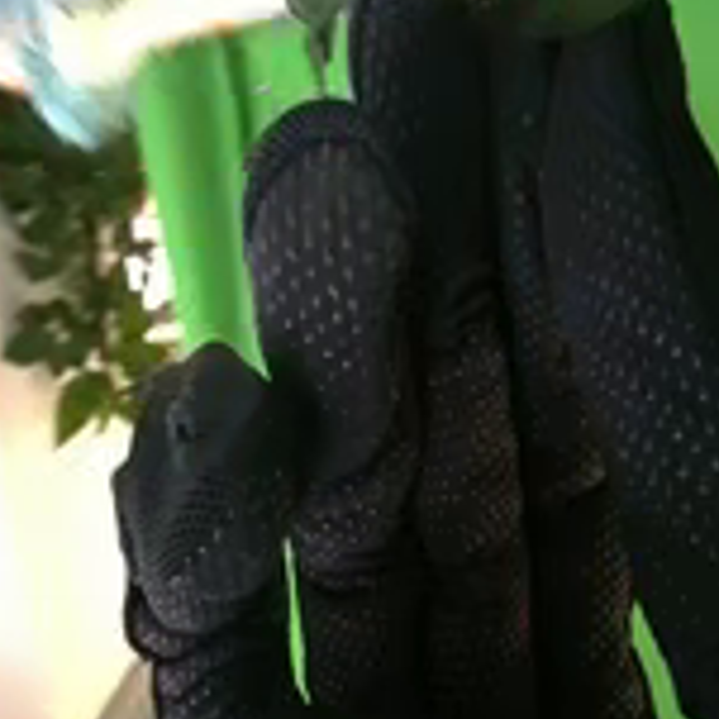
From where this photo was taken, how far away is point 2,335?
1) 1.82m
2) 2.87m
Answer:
2) 2.87m
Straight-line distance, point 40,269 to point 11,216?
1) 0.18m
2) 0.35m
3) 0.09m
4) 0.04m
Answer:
1) 0.18m
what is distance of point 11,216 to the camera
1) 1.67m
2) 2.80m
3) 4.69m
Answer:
2) 2.80m
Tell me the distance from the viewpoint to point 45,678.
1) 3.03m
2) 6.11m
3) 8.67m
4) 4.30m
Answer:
1) 3.03m
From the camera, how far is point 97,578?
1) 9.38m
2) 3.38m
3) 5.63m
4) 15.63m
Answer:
2) 3.38m
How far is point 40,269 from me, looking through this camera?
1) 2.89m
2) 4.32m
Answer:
1) 2.89m
